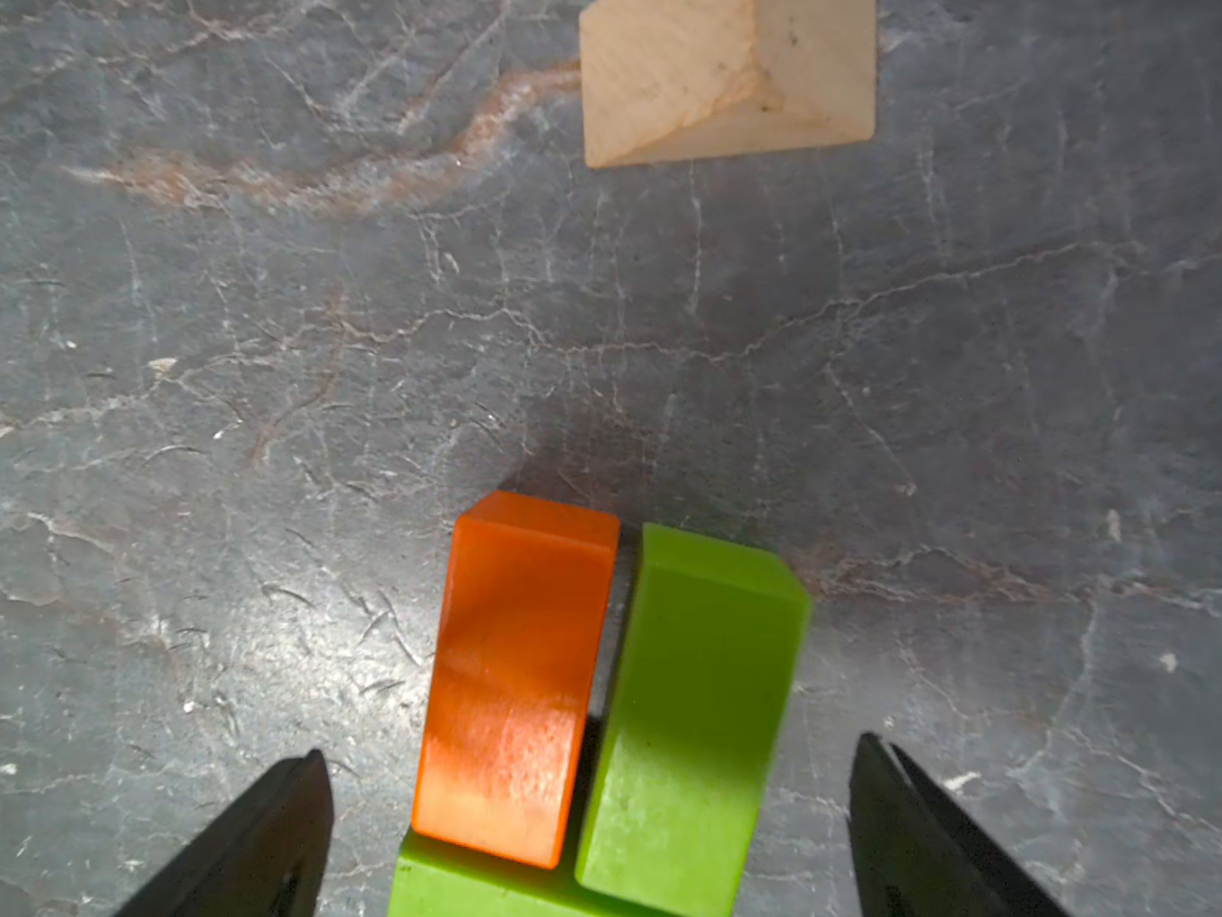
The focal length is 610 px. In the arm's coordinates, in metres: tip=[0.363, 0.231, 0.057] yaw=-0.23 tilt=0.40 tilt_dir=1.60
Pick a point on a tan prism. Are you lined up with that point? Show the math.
Tan prism: at (728, 57)
Where the gripper would land: (604, 793)
Offset right in the picture ≈ 0.019 m
Offset up in the picture ≈ 0.113 m
Picture right, in the arm's axes = (cos(yaw), sin(yaw)) = (cos(-0.23), sin(-0.23)) = (0.974, -0.228)
Picture up, in the arm's axes = (-sin(yaw), cos(yaw)) = (0.228, 0.974)
Move = offset right × picture right + offset up × picture up = 0.019 × (0.974, -0.228) + 0.113 × (0.228, 0.974) = (0.044, 0.106) m
New position = tip + move = (0.363, 0.231) + (0.044, 0.106) = (0.407, 0.337) m
Distance to move = √(0.044² + 0.106²) = 0.115 m
Lined up (within 0.02 m)? 0.115 ≥ 0.02, so no
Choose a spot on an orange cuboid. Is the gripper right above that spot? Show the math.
Orange cuboid: at (513, 682)
Where the gripper would land: (604, 793)
Offset right in the picture ≈ -0.016 m
Offset up in the picture ≈ 0.016 m
Picture right, in the arm's axes = (cos(yaw), sin(yaw)) = (cos(-0.23), sin(-0.23)) = (0.974, -0.228)
Picture up, in the arm's axes = (-sin(yaw), cos(yaw)) = (0.228, 0.974)
Move = offset right × picture right + offset up × picture up = -0.016 × (0.974, -0.228) + 0.016 × (0.228, 0.974) = (-0.012, 0.019) m
New position = tip + move = (0.363, 0.231) + (-0.012, 0.019) = (0.351, 0.250) m
Distance to move = √((-0.012)² + 0.019²) = 0.022 m
Lined up (within 0.02 m)? 0.022 ≥ 0.02, so no
